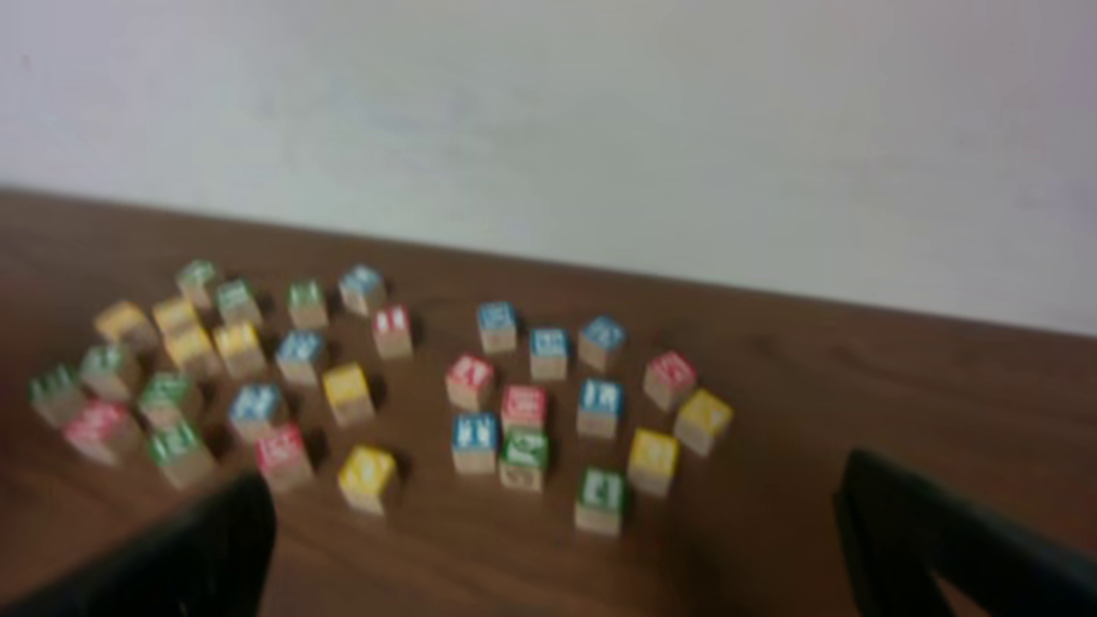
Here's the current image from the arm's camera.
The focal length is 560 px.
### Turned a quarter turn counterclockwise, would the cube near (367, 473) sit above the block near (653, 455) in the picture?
no

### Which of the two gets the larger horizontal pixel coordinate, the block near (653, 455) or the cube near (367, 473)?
the block

